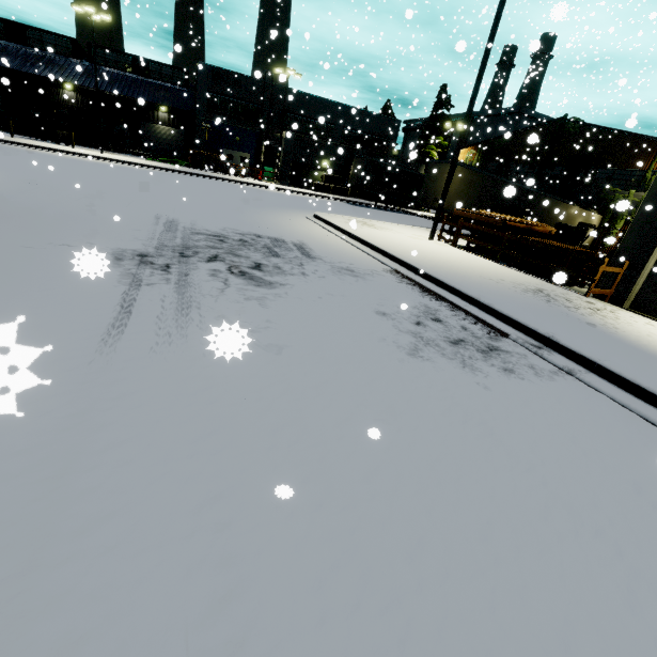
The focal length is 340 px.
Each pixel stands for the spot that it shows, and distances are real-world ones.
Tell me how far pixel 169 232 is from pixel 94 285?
4480mm

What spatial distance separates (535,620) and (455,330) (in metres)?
4.73

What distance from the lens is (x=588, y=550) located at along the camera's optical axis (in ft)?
8.35

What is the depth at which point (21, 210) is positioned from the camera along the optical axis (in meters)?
8.36

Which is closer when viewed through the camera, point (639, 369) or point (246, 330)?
point (246, 330)

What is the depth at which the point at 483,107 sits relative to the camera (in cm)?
6370

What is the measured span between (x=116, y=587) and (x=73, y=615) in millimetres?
192

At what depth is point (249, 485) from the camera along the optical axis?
251cm

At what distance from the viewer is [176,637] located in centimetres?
166

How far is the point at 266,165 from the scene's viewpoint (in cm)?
4150

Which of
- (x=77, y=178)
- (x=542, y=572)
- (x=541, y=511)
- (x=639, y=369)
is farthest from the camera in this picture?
(x=77, y=178)

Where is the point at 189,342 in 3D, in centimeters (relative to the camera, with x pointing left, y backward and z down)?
(170, -418, 16)

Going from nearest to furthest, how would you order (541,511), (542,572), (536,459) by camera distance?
(542,572)
(541,511)
(536,459)

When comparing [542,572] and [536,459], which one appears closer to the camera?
[542,572]

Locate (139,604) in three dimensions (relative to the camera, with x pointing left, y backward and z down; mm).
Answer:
(968, -1750, 1406)

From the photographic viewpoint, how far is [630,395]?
4971mm

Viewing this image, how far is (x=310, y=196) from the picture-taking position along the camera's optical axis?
1277 inches

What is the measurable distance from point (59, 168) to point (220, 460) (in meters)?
21.5

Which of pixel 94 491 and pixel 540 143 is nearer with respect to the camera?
pixel 94 491

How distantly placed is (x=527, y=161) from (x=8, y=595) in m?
40.6

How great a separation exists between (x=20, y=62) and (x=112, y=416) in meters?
49.3

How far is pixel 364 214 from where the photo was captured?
25.6m

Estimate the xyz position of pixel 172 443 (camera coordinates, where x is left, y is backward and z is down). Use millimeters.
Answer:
(1243, -2719, 915)
